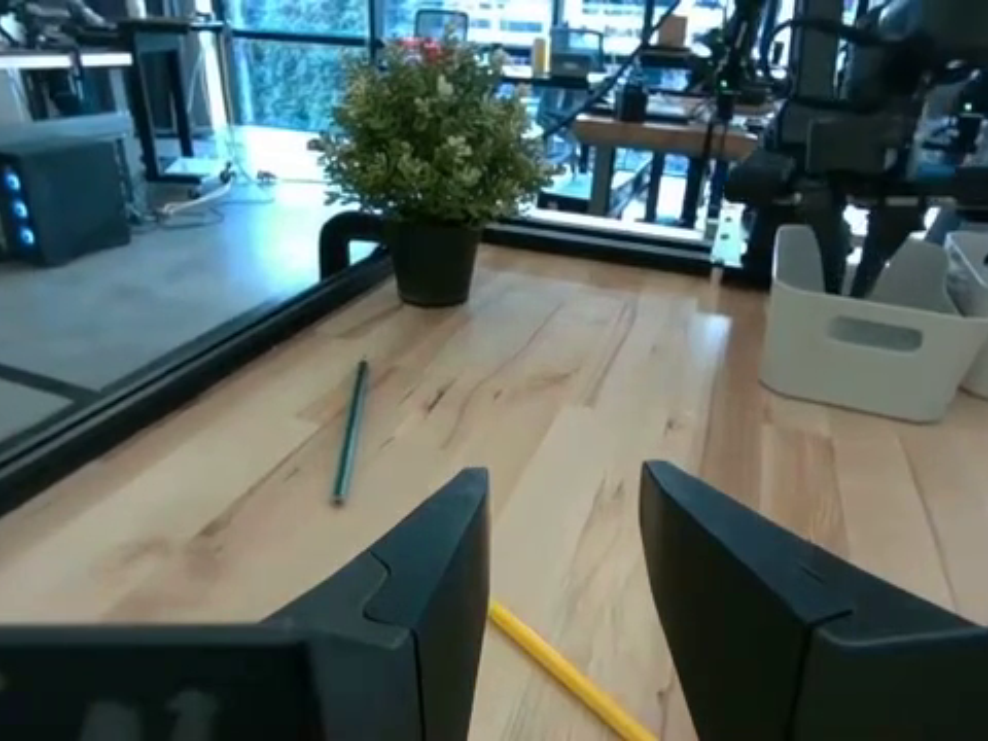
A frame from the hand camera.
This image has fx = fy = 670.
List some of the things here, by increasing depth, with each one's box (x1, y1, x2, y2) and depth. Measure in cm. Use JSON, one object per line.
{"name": "yellow pencil", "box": [488, 601, 657, 741], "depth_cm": 27.1}
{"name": "potted plant", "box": [317, 35, 550, 307], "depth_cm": 50.7}

